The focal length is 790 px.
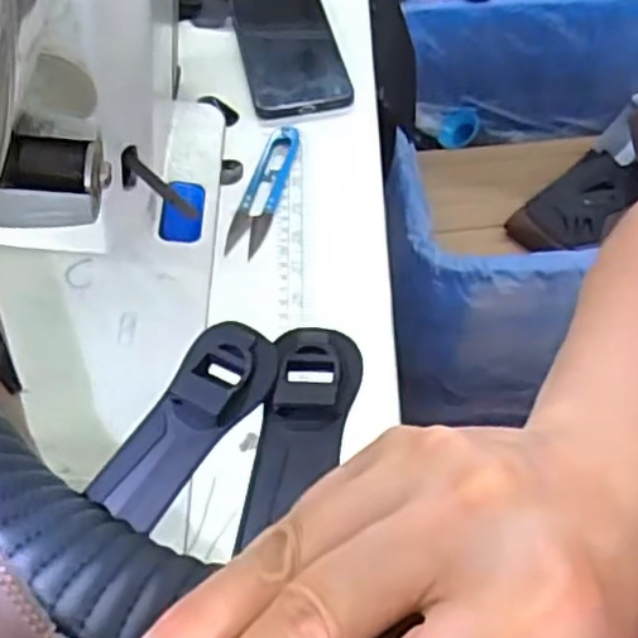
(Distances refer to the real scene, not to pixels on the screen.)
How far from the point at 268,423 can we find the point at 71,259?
10.68 inches

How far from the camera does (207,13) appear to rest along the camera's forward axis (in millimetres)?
670

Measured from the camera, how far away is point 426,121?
1.11m

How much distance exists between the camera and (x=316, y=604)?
17.7 cm

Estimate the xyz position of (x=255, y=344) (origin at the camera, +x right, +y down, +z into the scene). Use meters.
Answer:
(-0.022, 0.008, 0.278)

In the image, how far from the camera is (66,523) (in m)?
0.23

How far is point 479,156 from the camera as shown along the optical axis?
43.10 inches

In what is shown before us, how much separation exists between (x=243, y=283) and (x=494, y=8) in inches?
26.99

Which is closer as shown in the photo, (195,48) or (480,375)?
(195,48)

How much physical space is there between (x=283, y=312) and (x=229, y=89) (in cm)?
21.8

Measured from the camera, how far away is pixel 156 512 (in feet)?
0.86

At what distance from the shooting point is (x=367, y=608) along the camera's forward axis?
0.578 ft

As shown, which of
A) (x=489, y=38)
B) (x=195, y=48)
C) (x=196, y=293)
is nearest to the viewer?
(x=196, y=293)

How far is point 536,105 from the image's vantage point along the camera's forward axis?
1.12 metres

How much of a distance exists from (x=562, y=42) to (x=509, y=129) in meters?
0.15

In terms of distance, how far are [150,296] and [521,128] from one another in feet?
2.68

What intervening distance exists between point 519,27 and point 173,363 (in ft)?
2.54

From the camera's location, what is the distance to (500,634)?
16.2 centimetres

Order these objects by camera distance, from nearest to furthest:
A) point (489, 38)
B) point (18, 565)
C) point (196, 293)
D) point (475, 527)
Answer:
point (475, 527), point (18, 565), point (196, 293), point (489, 38)

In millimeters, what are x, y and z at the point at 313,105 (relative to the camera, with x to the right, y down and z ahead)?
(-4, -165, 593)

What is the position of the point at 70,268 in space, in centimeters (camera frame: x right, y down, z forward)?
(-15.7, -3.3, 49.1)

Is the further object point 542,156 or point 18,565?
point 542,156

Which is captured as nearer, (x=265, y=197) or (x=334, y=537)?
(x=334, y=537)
